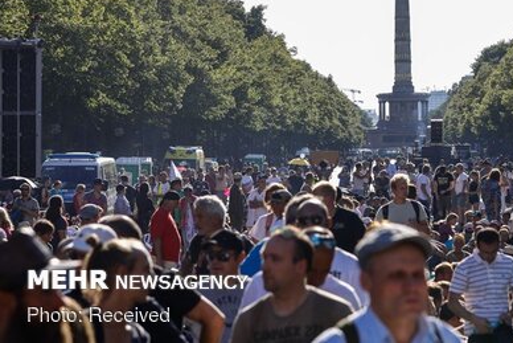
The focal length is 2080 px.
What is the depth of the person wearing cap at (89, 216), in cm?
1803.1
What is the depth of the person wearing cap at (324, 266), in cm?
991.4
